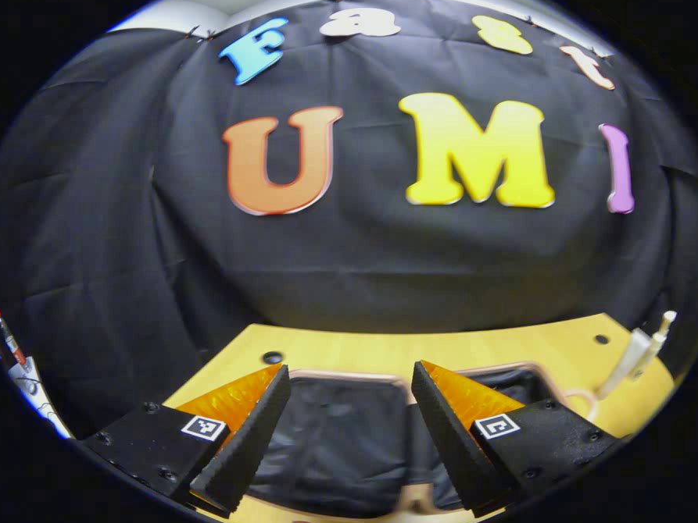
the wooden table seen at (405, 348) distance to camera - 50 centimeters.
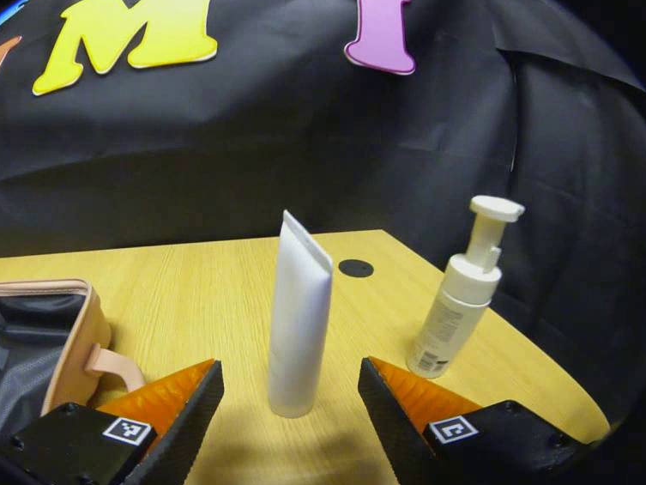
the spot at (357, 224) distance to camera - 54 centimeters.
